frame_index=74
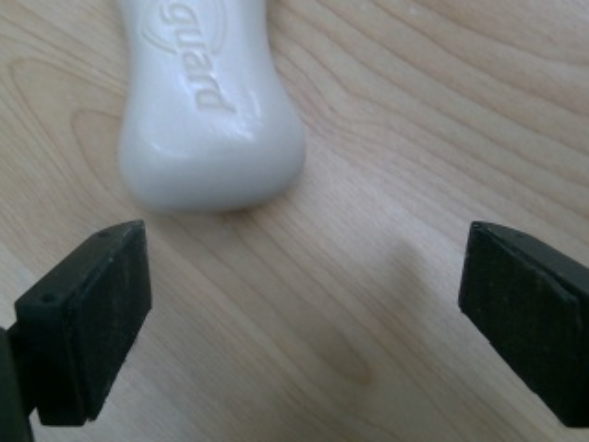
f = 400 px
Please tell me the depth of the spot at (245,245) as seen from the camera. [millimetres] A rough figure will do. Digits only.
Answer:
123
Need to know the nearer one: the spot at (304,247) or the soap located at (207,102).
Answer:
soap located at (207,102)
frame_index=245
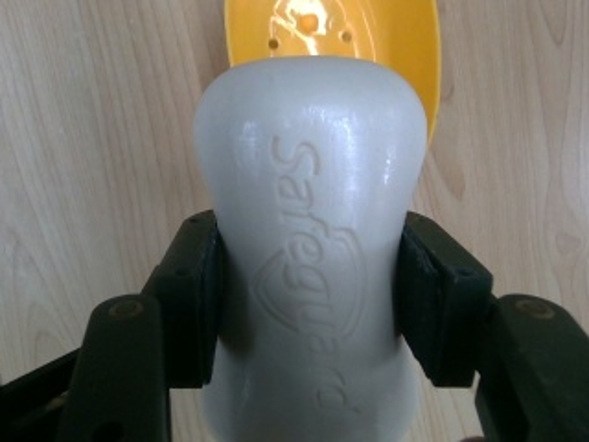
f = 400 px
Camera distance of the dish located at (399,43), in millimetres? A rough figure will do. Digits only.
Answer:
178
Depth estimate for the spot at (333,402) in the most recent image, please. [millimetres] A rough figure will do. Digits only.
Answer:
83
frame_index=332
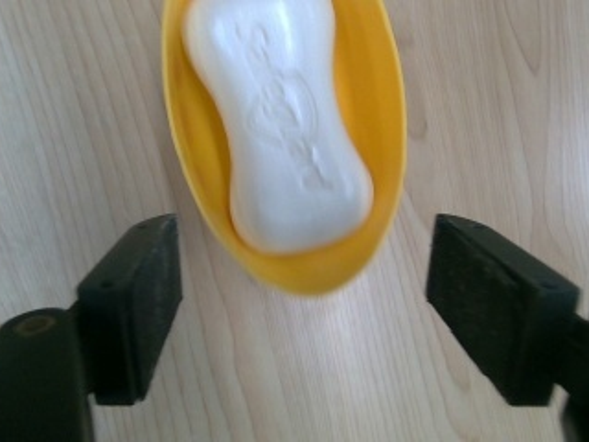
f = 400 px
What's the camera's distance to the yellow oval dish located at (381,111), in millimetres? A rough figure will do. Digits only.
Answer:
148
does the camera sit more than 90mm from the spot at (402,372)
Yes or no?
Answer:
yes
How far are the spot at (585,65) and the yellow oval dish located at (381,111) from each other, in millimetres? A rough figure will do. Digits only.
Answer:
126
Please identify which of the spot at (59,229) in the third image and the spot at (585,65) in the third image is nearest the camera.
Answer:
spot at (59,229) in the third image
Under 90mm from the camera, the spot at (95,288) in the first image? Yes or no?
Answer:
yes
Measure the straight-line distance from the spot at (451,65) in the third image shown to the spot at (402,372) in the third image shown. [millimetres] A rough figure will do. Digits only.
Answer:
152
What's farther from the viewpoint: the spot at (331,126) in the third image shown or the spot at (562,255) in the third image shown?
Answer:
spot at (562,255) in the third image shown
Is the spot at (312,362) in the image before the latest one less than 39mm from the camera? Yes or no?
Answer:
no
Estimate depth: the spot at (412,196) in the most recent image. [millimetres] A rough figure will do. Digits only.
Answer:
194
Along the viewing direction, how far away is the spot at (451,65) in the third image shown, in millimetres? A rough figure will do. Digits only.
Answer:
189
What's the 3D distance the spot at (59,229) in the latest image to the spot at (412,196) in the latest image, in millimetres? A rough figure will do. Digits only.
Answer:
162
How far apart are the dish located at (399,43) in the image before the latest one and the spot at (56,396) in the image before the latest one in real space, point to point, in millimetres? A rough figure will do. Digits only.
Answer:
179
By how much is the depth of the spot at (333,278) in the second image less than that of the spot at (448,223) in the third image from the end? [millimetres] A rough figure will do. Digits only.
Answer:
43
